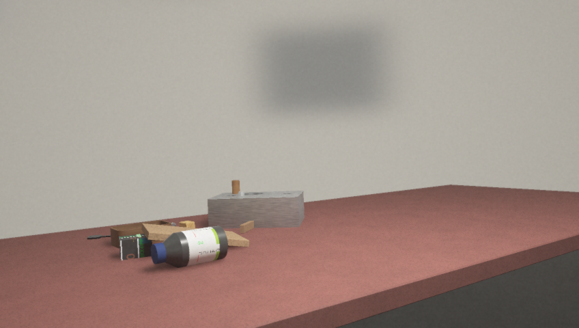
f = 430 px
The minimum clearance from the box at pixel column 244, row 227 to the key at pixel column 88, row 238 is 27.8cm.
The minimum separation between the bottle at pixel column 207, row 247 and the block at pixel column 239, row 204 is 24.7cm.
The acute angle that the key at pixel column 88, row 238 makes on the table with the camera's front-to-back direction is 81°.
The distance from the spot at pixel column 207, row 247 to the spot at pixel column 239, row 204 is 31.3cm.
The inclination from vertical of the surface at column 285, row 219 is 0°.
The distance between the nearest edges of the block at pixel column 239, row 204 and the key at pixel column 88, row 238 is 20.3cm.
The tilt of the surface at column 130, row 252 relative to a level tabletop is 90°.
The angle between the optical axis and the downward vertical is 88°.
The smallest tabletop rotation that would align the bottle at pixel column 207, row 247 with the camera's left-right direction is 37°.
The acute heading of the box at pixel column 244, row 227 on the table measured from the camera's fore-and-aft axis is 17°.
